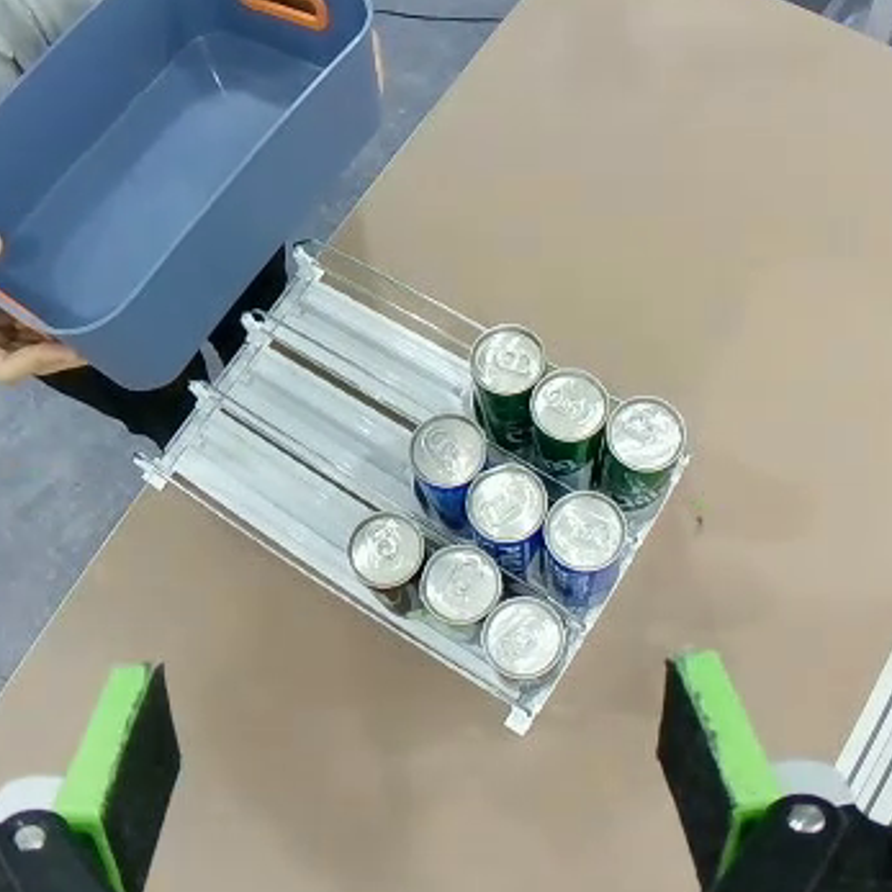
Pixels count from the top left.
Prompt: After trading the spots of the blue can at pixel (x=505, y=497) and the green can at pixel (x=649, y=430), which way would the green can at pixel (x=649, y=430) have moved in the picture, left or right?
Response: left

Prompt: Loading items starting from the right side of the image, is the blue can at pixel (x=505, y=497) loaded after or before the green can at pixel (x=649, y=430)?
Response: after

